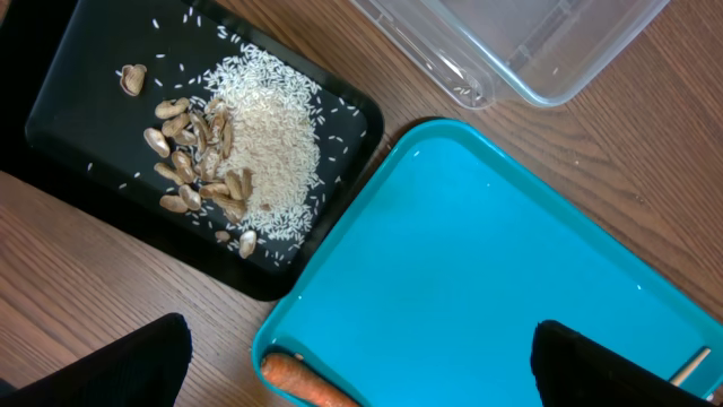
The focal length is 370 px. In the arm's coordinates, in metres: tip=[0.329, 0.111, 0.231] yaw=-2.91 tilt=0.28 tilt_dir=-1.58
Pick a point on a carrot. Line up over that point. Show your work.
Carrot: pixel (287, 373)
Going straight down, the gripper lands at: (343, 195)
Gap right in the image ≈ -0.051 m
Gap up in the image ≈ -0.162 m
Image right, in the arm's axes = (cos(yaw), sin(yaw)) = (cos(-2.91), sin(-2.91)) = (-0.973, -0.230)
Image up, in the arm's axes = (-sin(yaw), cos(yaw)) = (0.230, -0.973)
Move = gap right × image right + gap up × image up = -0.051 × (-0.973, -0.230) + (-0.162) × (0.230, -0.973) = (0.012, 0.169) m
New position = tip + move = (0.329, 0.111) + (0.012, 0.169) = (0.341, 0.280) m
Length of the move = √(0.012² + 0.169²) = 0.169 m
Lined up before moving (within 0.02 m)? 0.169 ≥ 0.02, so no
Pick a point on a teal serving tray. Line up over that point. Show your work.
Teal serving tray: pixel (460, 258)
Going straight down, the gripper lands at: (343, 195)
Gap right in the image ≈ 0.108 m
Gap up in the image ≈ -0.059 m
Image right, in the arm's axes = (cos(yaw), sin(yaw)) = (cos(-2.91), sin(-2.91)) = (-0.973, -0.230)
Image up, in the arm's axes = (-sin(yaw), cos(yaw)) = (0.230, -0.973)
Move = gap right × image right + gap up × image up = 0.108 × (-0.973, -0.230) + (-0.059) × (0.230, -0.973) = (-0.119, 0.033) m
New position = tip + move = (0.329, 0.111) + (-0.119, 0.033) = (0.210, 0.144) m
Length of the move = √((-0.119)² + 0.033²) = 0.123 m
Lined up before moving (within 0.02 m)? 0.123 ≥ 0.02, so no
